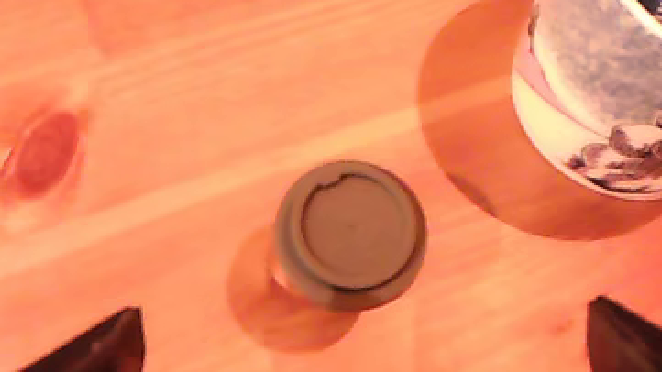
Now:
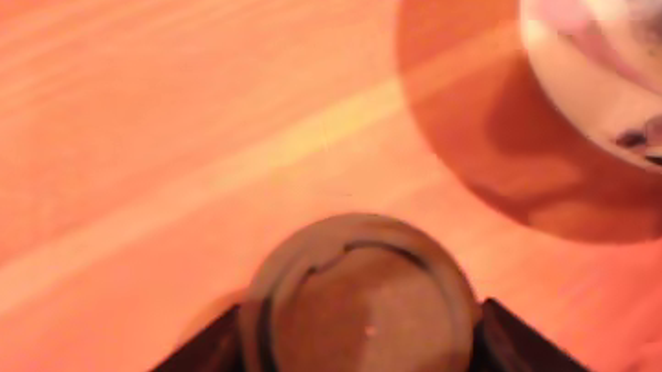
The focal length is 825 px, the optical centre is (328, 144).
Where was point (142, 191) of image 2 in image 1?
[230, 162]
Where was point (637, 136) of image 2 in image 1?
[578, 160]
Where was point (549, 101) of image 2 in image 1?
[525, 134]
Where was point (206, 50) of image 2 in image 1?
[284, 74]
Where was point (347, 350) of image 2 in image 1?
[339, 248]
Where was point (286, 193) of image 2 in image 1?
hidden
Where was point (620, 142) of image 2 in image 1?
[570, 165]
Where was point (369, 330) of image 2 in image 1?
[355, 238]
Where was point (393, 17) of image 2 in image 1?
[418, 65]
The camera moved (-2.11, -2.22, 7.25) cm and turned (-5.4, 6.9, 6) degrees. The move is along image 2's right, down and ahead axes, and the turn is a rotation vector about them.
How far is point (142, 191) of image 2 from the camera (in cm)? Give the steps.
In image 1: (230, 162)
Lens distortion: small
Corrected for the turn = (230, 162) rotated by (5.4, -6.9, -6) degrees = (125, 99)
Parallax in y = 99 - 191 = -92 px
Pixels from centre = 99 - 144 = -45 px
Depth = (focal length · move down - pixels from centre · move ahead) / parallax = (825 · (-2.22) - (-45) · 7.25) / (-92) = (-1831.5 - (-326.25)) / (-92) = -1505.25 / (-92) = 16.4 cm
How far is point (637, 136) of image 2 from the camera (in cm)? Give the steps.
In image 1: (578, 160)
Lens distortion: small
Corrected for the turn = (578, 160) rotated by (5.4, -6.9, -6) degrees = (470, 62)
Parallax in x = 470 - 637 = -167 px
Pixels from centre = 470 - 328 = 142 px
Depth = (focal length · move right - pixels from centre · move ahead) / parallax = (825 · (-2.11) - 142 · 7.25) / (-167) = (-1740.75 - 1029.5) / (-167) = -2770.25 / (-167) = 16.6 cm
